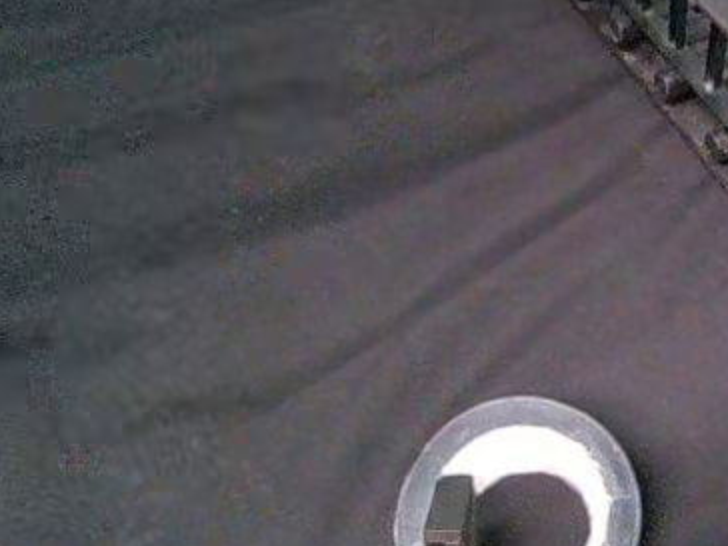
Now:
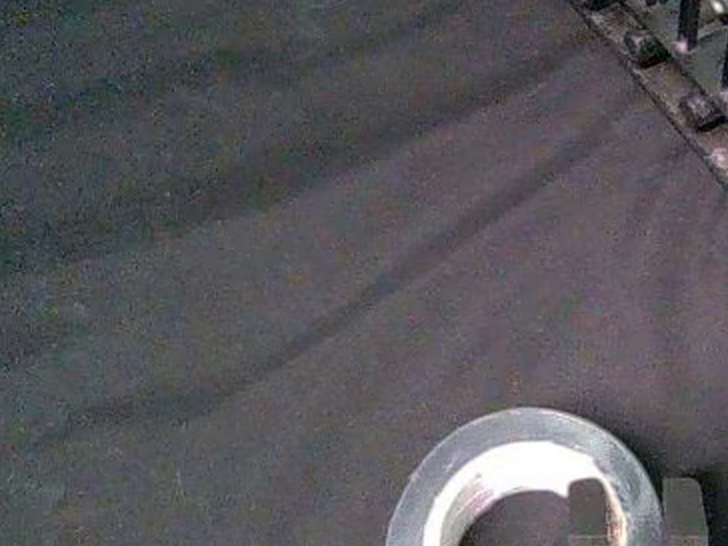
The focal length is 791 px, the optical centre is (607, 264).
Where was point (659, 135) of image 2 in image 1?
[685, 166]
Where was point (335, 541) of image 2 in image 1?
[387, 527]
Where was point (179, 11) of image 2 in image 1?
[244, 42]
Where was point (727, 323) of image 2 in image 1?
out of view
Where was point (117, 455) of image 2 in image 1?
[190, 445]
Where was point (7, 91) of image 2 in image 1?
[89, 113]
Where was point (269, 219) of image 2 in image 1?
[327, 235]
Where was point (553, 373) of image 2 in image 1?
[586, 381]
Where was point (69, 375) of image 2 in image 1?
[146, 372]
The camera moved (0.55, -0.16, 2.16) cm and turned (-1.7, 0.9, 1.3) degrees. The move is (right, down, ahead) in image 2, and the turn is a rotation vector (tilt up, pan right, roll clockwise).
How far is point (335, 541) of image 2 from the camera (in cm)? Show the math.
In image 1: (387, 527)
Lens distortion: small
Corrected for the turn = (387, 527) rotated by (1.7, -0.9, -1.3) degrees = (381, 507)
Shift in x = 381 - 335 = 46 px
Pixels from centre = 381 - 607 = -226 px
Depth = (focal length × move right - pixels from centre × move ahead) / shift = (791 × 0.55 - (-226) × 2.16) / 46 = (435.05 - (-488.16)) / 46 = 923.21 / 46 = 20.1 cm
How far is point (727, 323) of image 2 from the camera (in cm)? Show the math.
In image 1: out of view, so can't triangulate
Depth by eye ≈ 21.5 cm
